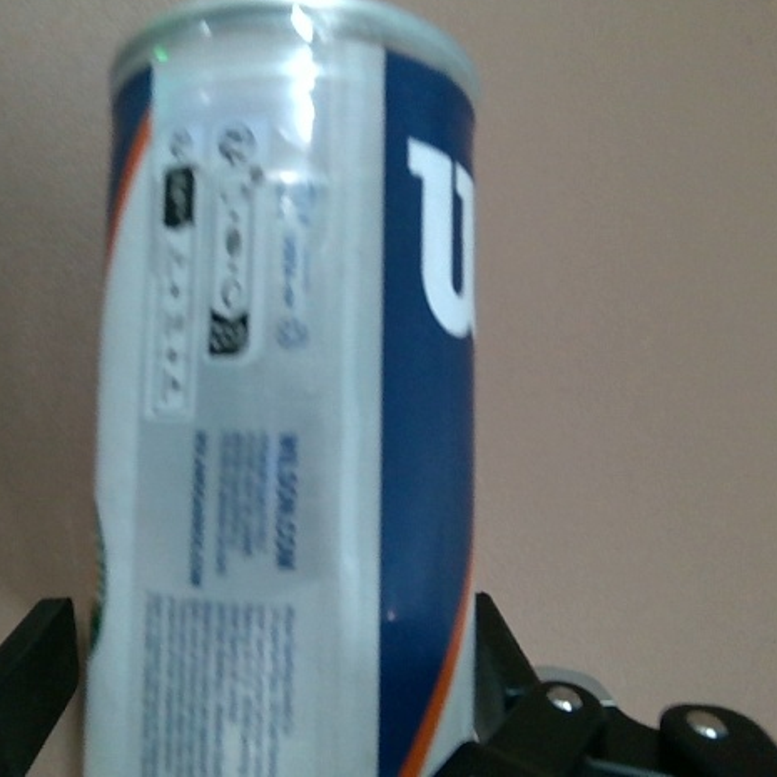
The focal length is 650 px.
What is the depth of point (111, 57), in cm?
16.8
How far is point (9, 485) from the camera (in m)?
0.156
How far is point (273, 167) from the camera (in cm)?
9.6
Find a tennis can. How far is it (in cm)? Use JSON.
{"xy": [288, 309], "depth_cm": 9.5}
